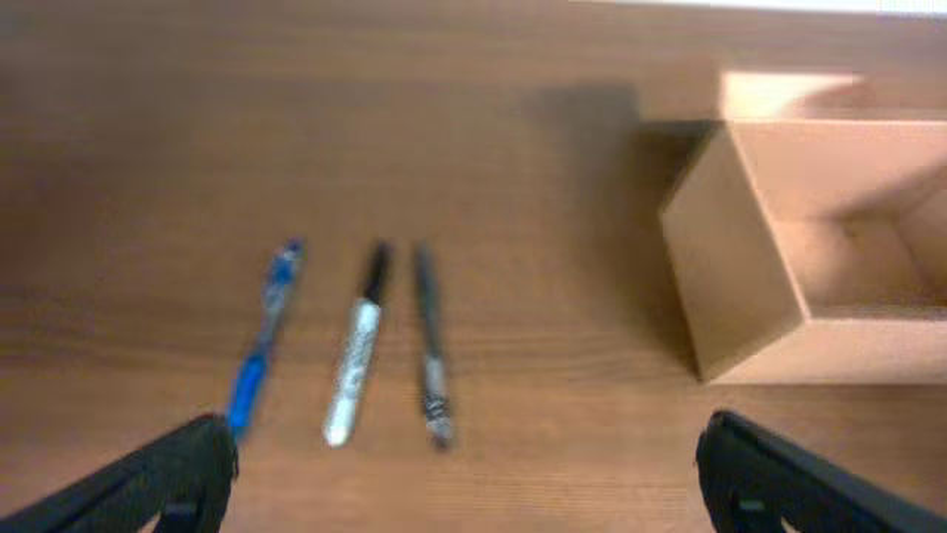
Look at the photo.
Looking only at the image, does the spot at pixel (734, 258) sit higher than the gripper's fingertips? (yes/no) Yes.
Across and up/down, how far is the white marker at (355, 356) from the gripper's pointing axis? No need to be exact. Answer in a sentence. It's 7 centimetres to the left and 10 centimetres down in the gripper's frame.
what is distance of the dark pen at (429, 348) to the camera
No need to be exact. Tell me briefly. Roughly 30 centimetres.
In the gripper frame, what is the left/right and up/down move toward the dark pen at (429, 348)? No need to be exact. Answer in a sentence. In the gripper's own frame, pointing the fingers straight at the dark pen at (429, 348) calls for a shift of 3 centimetres to the left and 11 centimetres down.
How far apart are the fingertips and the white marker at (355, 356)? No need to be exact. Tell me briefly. Looks like 21 centimetres.
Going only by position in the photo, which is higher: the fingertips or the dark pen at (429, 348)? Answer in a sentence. The dark pen at (429, 348) is higher in the photo.
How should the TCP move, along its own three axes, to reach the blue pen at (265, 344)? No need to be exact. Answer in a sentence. Measured from the fingertips in the end effector's frame, the blue pen at (265, 344) lies 13 centimetres to the left, 10 centimetres down and 18 centimetres forward.
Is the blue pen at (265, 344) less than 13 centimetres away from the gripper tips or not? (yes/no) No
